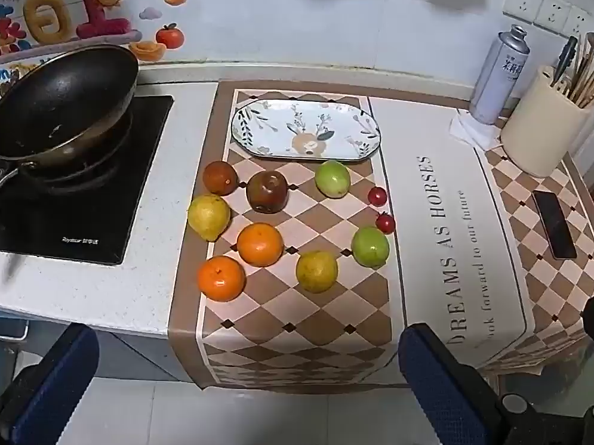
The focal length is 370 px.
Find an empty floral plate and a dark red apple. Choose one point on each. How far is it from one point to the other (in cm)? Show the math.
Empty floral plate: pixel (305, 130), depth: about 67.5 cm
Dark red apple: pixel (267, 191), depth: about 54.4 cm
Offset across the image: about 15.1 cm
Depth offset = 67.5 - 54.4 = 13.1 cm
Distance = sqrt(offset across the image^2 + depth offset^2) = sqrt(15.1^2 + 13.1^2) = 20.0 cm
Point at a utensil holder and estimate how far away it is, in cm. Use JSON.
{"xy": [543, 124], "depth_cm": 52.3}
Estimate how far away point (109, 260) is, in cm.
53.8
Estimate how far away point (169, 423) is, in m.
1.081
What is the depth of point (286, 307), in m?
0.494
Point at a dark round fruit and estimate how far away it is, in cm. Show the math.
Location: (221, 178)
Opposite edges: (211, 161), (227, 194)
Size in the image = sqrt((227 - 211)^2 + (194 - 161)^2) = 37 px
Actual size: about 5.8 cm
Distance = focal length * actual size / size in the image = 370 * 5.8 / 37 = 58.0 cm
